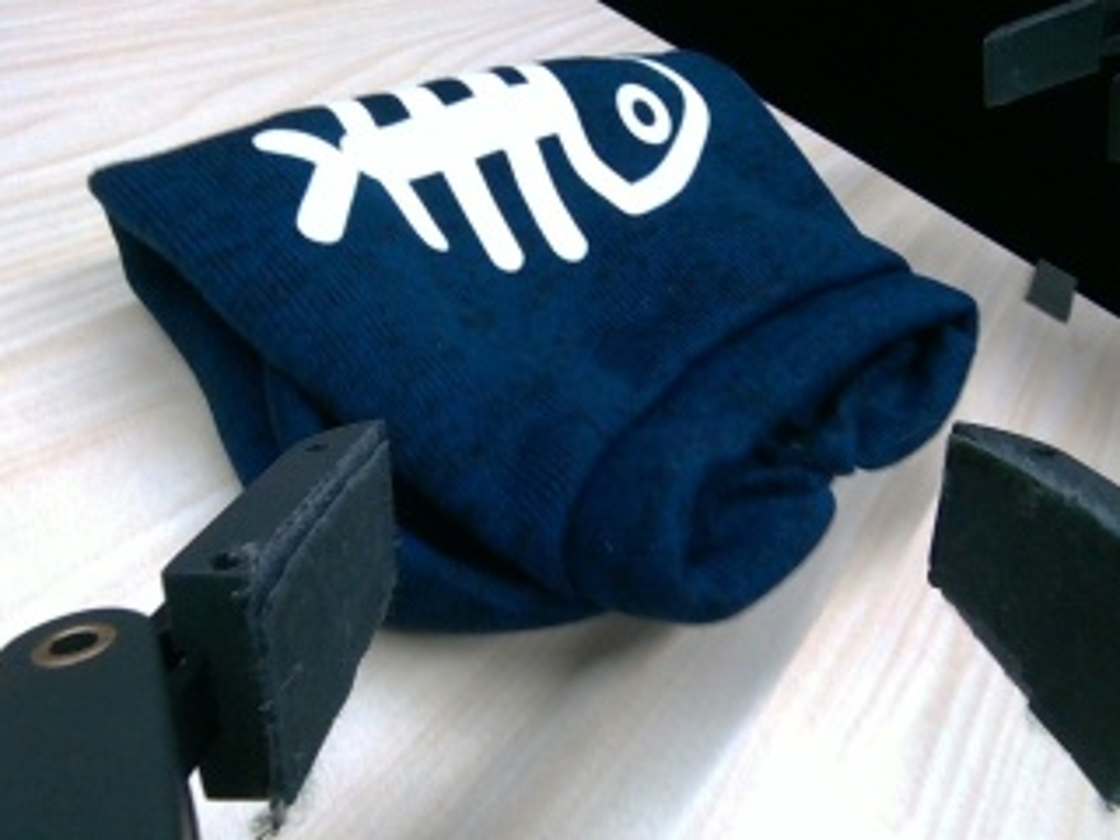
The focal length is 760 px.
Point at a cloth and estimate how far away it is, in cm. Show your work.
Pixel: (533, 260)
Opposite edges: (218, 426), (916, 277)
Span in pixels = √((916 − 218)² + (426 − 277)²) = 714 px
Actual span ≈ 19.3 cm
Depth = focal length × actual span ÷ span in pixels = 760 × 19.3 ÷ 714 = 20.5 cm
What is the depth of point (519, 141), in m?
0.21
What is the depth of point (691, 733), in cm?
16.5
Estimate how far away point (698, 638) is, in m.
0.18
